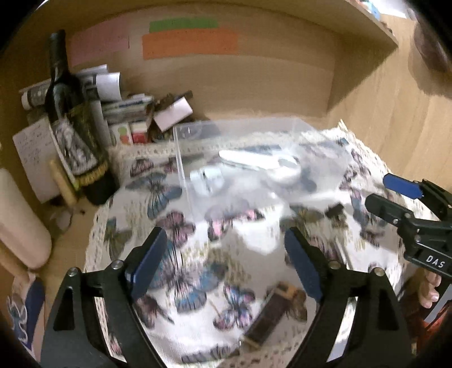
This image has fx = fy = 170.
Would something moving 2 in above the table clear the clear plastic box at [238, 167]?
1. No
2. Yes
1.
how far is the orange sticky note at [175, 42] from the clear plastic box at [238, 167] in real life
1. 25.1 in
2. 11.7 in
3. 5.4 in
2.
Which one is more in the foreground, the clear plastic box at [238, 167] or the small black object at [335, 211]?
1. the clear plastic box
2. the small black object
2.
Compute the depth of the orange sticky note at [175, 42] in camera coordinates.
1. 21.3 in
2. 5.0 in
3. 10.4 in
3.
